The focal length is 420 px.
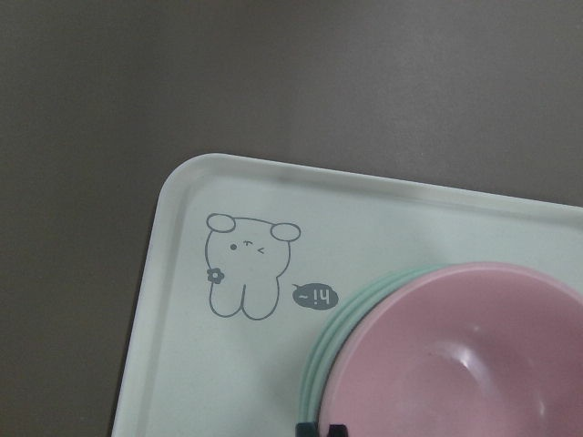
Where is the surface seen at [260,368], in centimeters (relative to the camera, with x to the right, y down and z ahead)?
(-1.9, 8.8, 25.4)

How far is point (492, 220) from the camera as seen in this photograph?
28.5 cm

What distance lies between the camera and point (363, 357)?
197mm

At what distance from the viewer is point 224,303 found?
0.26 metres

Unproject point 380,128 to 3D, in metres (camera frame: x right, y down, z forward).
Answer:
(0.061, -0.064, 0.293)

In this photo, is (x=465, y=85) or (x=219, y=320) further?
(x=465, y=85)

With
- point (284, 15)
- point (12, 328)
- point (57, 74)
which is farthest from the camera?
point (284, 15)

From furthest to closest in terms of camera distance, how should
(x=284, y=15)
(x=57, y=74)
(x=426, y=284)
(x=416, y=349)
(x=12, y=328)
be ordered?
(x=284, y=15) > (x=57, y=74) > (x=12, y=328) > (x=416, y=349) > (x=426, y=284)

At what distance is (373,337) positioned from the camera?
0.20m

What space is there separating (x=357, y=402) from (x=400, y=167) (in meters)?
0.16

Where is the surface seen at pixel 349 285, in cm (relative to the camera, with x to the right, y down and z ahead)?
(3.6, 4.1, 26.8)

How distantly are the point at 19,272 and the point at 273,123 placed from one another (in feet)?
0.60

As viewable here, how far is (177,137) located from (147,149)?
0.069ft

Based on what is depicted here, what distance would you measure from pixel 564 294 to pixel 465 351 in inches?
2.19

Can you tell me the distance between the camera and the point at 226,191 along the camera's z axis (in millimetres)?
273

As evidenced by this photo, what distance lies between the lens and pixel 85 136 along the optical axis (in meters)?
0.27

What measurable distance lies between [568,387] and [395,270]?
0.11m

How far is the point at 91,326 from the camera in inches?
9.90

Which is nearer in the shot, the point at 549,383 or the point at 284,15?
the point at 549,383

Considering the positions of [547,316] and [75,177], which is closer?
[547,316]

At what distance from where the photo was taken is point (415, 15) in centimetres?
31.3

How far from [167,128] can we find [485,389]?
0.794ft

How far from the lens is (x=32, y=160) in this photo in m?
0.27
